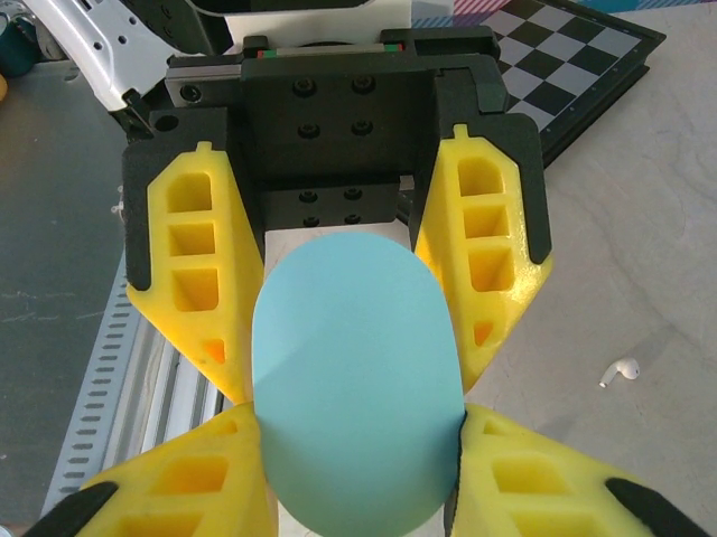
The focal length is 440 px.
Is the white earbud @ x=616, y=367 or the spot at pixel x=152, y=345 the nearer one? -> white earbud @ x=616, y=367
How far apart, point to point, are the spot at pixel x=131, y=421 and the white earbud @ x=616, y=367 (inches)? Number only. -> 15.9
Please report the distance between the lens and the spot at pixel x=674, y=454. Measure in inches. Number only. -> 12.4
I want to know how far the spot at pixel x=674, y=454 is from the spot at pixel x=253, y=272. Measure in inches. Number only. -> 13.8
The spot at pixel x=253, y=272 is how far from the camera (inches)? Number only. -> 4.8
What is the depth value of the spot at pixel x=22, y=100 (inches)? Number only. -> 24.8
